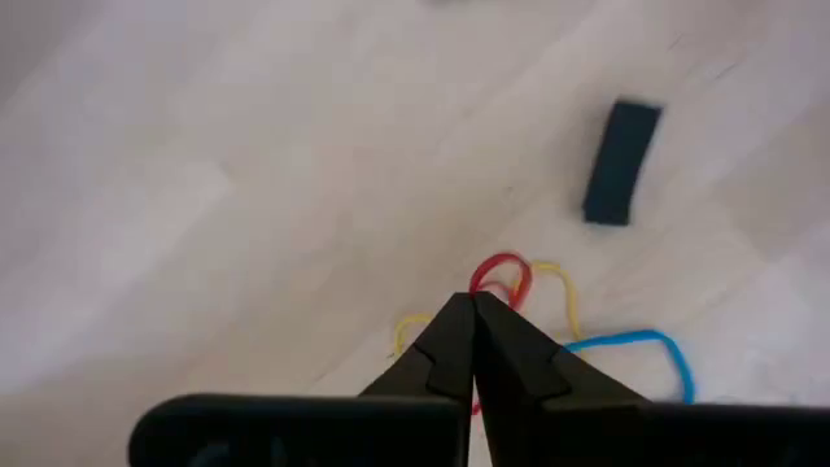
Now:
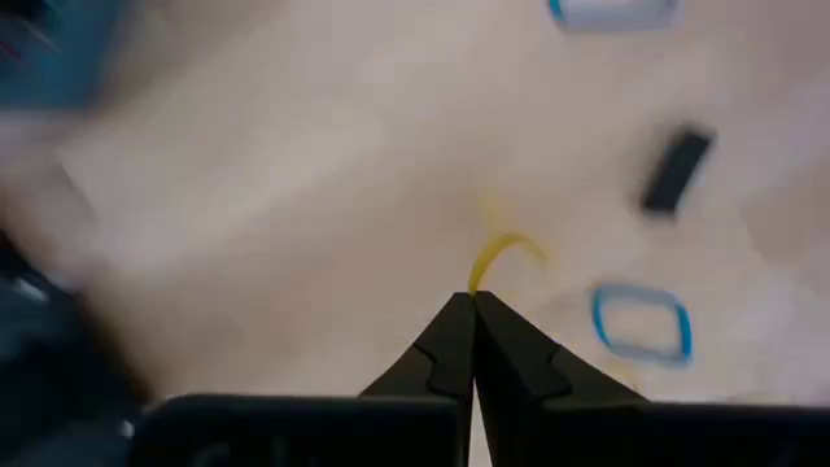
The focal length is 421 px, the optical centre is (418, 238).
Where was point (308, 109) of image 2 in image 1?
[134, 170]
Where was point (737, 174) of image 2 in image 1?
[703, 149]
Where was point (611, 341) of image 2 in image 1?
hidden
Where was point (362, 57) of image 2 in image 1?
[187, 91]
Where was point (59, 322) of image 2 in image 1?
out of view
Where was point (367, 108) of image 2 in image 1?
[208, 154]
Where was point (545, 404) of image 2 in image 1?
on the gripper
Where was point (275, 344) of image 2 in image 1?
out of view
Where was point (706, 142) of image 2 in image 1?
[655, 111]
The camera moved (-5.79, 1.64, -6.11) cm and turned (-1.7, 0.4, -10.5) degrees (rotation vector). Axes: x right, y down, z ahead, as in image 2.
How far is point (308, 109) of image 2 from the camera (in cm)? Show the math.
In image 1: (134, 170)
Lens distortion: small
Without the rotation = (134, 170) rotated by (1.7, -0.4, 10.5) degrees = (146, 105)
Parallax in x = 146 - 308 = -162 px
Pixels from centre = 146 - 418 = -272 px
Depth = (focal length * move right - pixels from centre * move ahead) / parallax = (421 * (-5.79) - (-272) * (-6.11)) / (-162) = (-2437.59 - 1661.92) / (-162) = -4099.51 / (-162) = 25.3 cm
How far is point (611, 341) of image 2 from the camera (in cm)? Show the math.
In image 1: hidden, so can't triangulate
Depth by eye: about 26.8 cm
